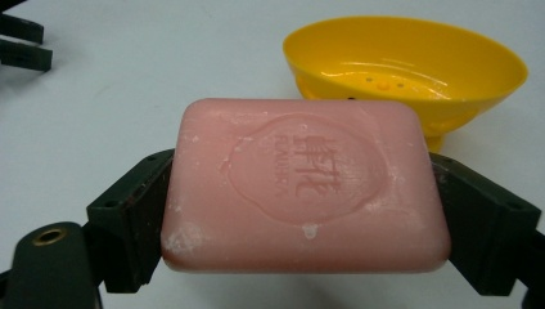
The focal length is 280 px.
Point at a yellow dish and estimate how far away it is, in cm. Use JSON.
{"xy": [423, 63], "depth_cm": 17.9}
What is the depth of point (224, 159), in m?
0.08
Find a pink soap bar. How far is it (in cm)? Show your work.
Position in the image: (303, 195)
Opposite edges: (170, 184), (435, 187)
Size in pixels = √((435 - 170)² + (187 - 184)²) = 265 px
Real size ≈ 7.2 cm
Distance from the camera = focal length × real size / size in pixels = 280 × 7.2 / 265 = 7.6 cm
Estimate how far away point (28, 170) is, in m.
0.22
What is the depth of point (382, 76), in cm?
18.8
